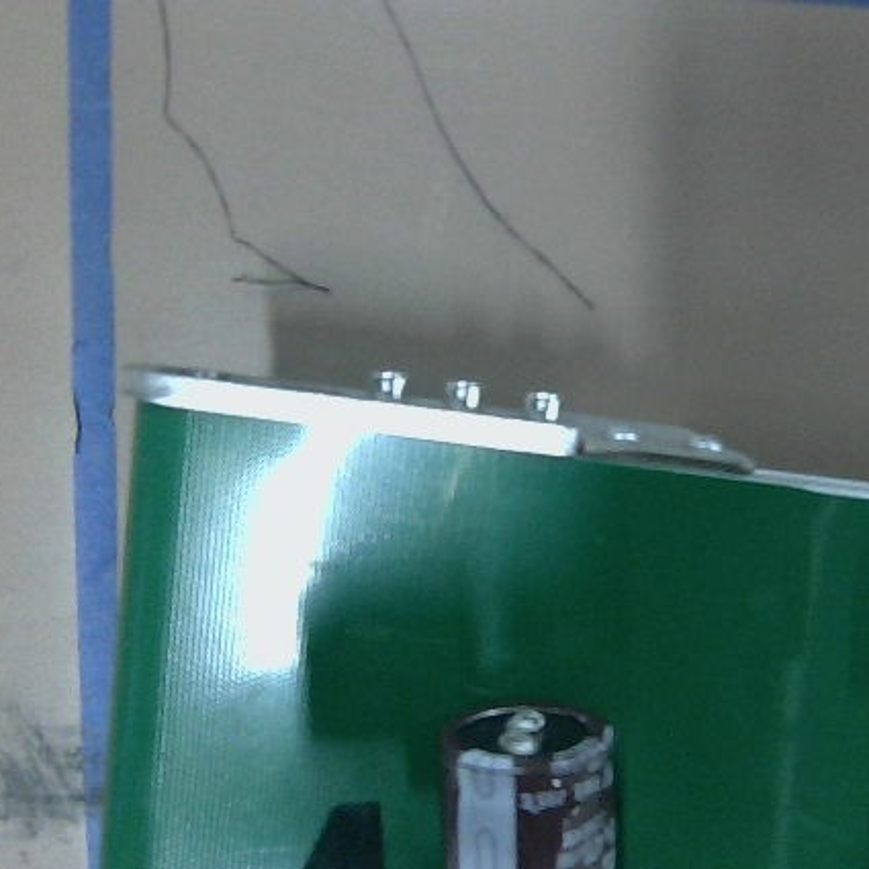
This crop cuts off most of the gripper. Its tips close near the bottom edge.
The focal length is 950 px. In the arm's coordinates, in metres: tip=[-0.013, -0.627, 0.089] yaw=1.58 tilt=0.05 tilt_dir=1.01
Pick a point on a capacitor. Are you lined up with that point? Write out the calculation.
Capacitor: pixel (534, 839)
Going straight down, the gripper lands at: (618, 824)
Error right in the picture ≈ -0.014 m
Error up in the picture ≈ 0.001 m
Picture right, in the arm's axes = (cos(yaw), sin(yaw)) = (cos(1.58), sin(1.58)) = (-0.009, 1.000)
Picture up, in the arm's axes = (-sin(yaw), cos(yaw)) = (-1.000, -0.009)
Move = error right × picture right + error up × picture up = -0.014 × (-0.009, 1.000) + 0.001 × (-1.000, -0.009) = (-0.001, -0.014) m
Target = tip + move = (-0.013, -0.627) + (-0.001, -0.014) = (-0.014, -0.641) m
Distance to move = √((-0.001)² + (-0.014)²) = 0.014 m
Lined up (within 0.02 m)? 0.014 < 0.02, so yes
